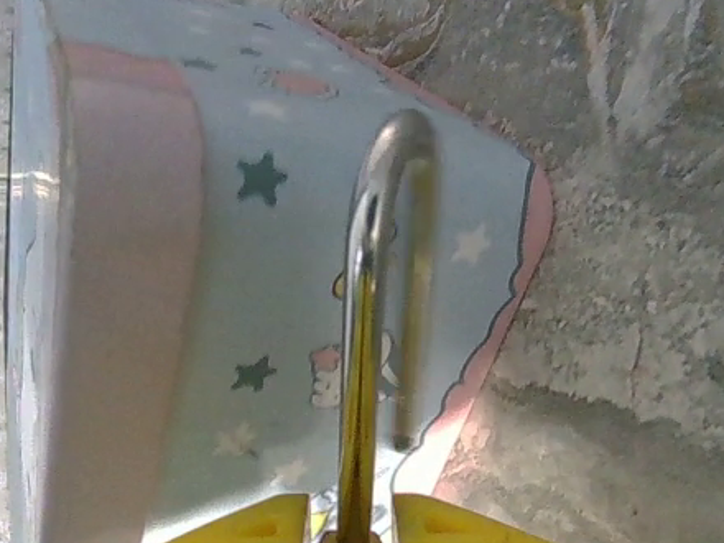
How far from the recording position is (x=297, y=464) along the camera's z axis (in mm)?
102

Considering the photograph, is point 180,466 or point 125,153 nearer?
point 125,153

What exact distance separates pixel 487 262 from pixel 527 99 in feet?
0.104

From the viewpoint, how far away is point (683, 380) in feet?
0.282

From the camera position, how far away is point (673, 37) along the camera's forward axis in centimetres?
8.8

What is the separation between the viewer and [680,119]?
87 millimetres

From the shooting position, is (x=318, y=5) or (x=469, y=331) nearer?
(x=469, y=331)

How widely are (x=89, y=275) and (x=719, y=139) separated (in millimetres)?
79

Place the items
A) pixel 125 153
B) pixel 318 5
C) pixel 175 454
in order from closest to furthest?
pixel 125 153
pixel 175 454
pixel 318 5

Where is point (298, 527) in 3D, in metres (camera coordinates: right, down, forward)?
(-0.008, 0.032, 0.080)

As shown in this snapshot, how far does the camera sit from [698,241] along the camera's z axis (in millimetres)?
85

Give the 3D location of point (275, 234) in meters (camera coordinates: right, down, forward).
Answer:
(-0.011, -0.005, 0.081)

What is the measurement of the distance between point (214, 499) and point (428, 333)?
42mm

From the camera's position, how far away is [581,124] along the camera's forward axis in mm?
102

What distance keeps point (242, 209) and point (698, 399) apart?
63 millimetres

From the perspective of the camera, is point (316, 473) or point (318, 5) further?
point (318, 5)

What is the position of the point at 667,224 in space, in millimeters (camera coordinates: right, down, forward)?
(42, -6, 89)

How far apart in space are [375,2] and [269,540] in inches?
4.94

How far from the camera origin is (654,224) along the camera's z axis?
90mm

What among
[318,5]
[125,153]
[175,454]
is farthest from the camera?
[318,5]

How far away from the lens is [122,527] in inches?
3.63

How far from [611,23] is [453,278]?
0.045 meters

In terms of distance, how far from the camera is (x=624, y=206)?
0.095 meters
